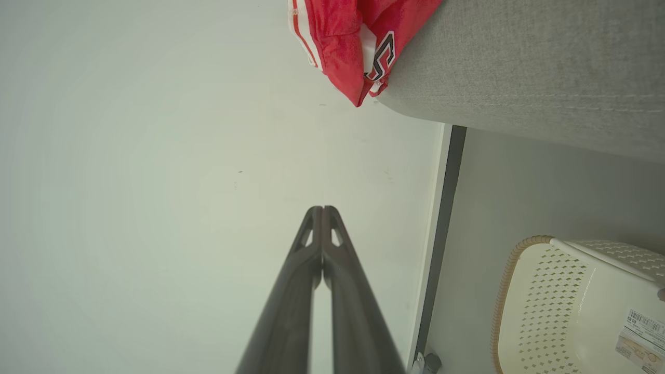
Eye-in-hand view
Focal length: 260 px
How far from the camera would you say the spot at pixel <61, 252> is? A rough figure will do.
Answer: Estimated at 66 cm.
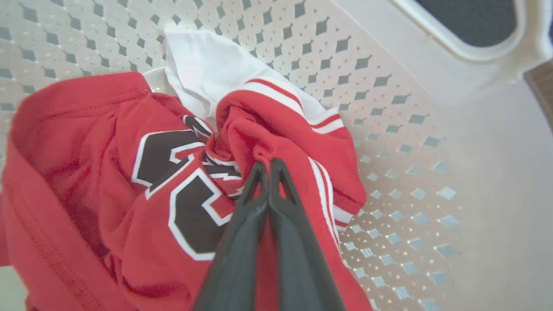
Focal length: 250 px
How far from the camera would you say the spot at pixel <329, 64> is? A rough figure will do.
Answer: Estimated at 12 cm.
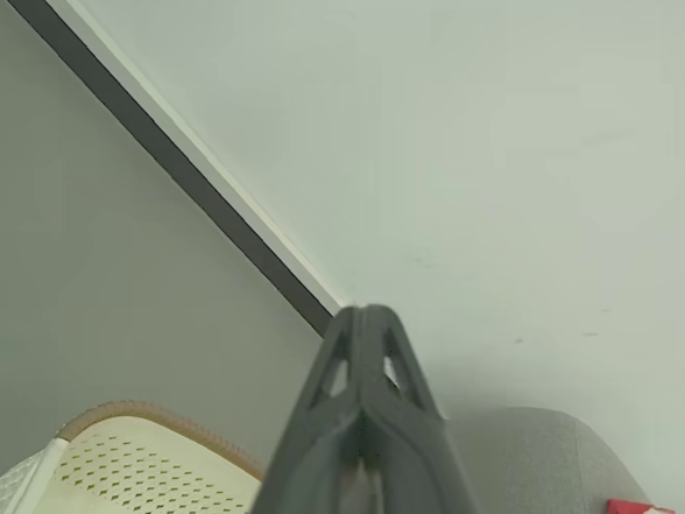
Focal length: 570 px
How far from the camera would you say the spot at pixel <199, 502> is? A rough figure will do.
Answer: Estimated at 50 cm.
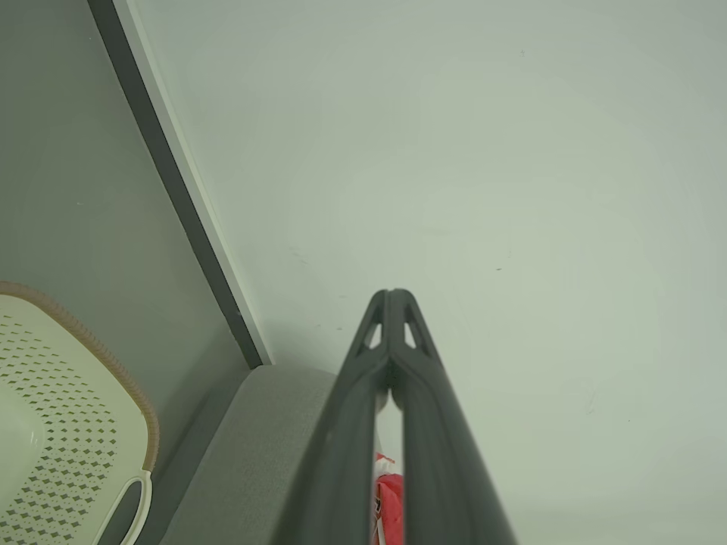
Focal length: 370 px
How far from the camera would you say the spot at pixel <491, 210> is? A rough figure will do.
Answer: Estimated at 62 cm.
